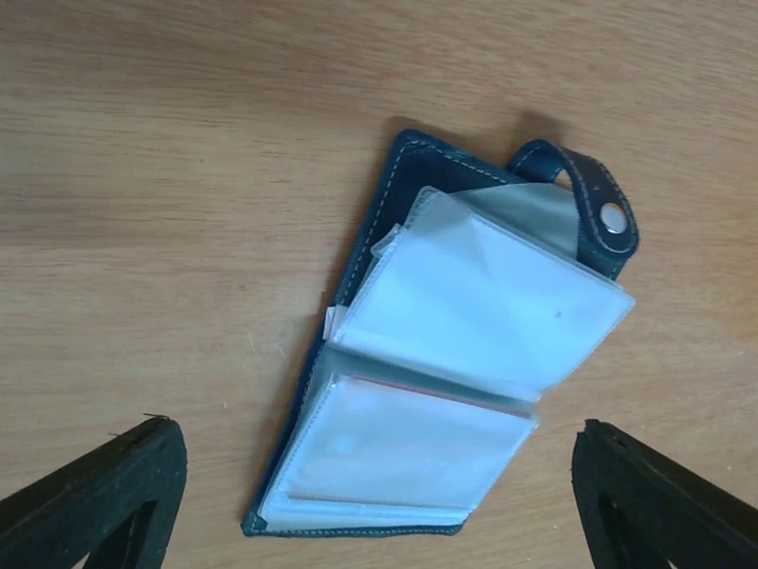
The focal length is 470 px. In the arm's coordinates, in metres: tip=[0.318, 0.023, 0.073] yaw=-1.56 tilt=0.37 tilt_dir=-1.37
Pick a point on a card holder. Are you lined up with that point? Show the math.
Card holder: pixel (422, 160)
Spot straight below the gripper: (308, 312)
Offset right in the picture ~ 0.036 m
Offset up in the picture ~ 0.048 m
Picture right, in the arm's axes = (cos(yaw), sin(yaw)) = (cos(-1.56), sin(-1.56)) = (0.011, -1.000)
Picture up, in the arm's axes = (-sin(yaw), cos(yaw)) = (1.000, 0.011)
Move = offset right * picture right + offset up * picture up = 0.036 * (0.011, -1.000) + 0.048 * (1.000, 0.011) = (0.048, -0.035) m
Target = tip + move = (0.318, 0.023) + (0.048, -0.035) = (0.366, -0.012) m
Length of the move = sqrt(0.048**2 + (-0.035)**2) = 0.059 m
Lined up (within 0.02 m)? 0.059 >= 0.02, so no
